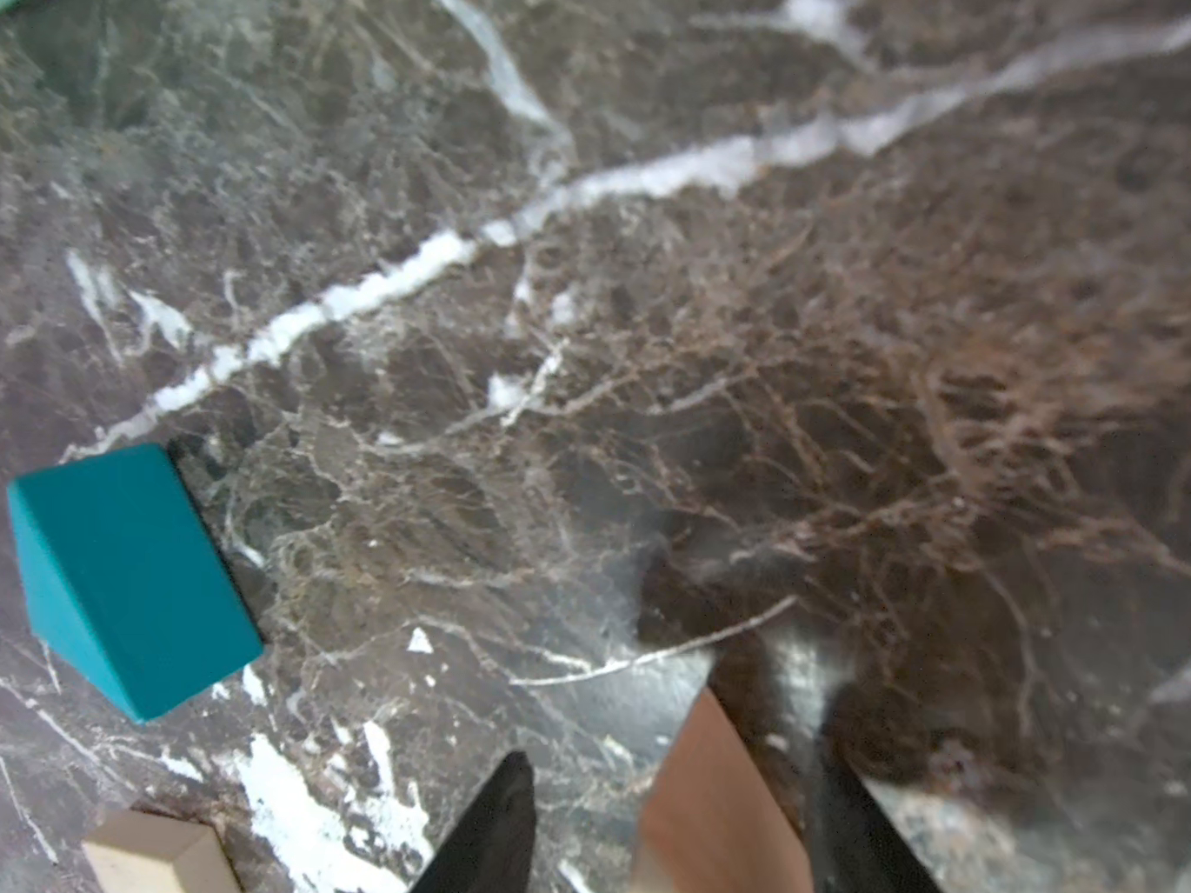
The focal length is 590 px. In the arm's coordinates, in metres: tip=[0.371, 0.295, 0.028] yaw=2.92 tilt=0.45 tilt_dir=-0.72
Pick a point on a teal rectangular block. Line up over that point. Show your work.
Teal rectangular block: pixel (136, 609)
Spot straight below the gripper: (670, 788)
Error right in the picture ≈ -0.128 m
Error up in the picture ≈ 0.007 m
Picture right, in the arm's axes = (cos(yaw), sin(yaw)) = (cos(2.92), sin(2.92)) = (-0.976, 0.220)
Picture up, in the arm's axes = (-sin(yaw), cos(yaw)) = (-0.220, -0.976)
Move = error right × picture right + error up × picture up = -0.128 × (-0.976, 0.220) + 0.007 × (-0.220, -0.976) = (0.123, -0.035) m
New position = tip + move = (0.371, 0.295) + (0.123, -0.035) = (0.494, 0.260) m
Distance to move = √(0.123² + (-0.035)²) = 0.128 m
Lined up before the move (within 0.02 m)? 0.128 ≥ 0.02, so no
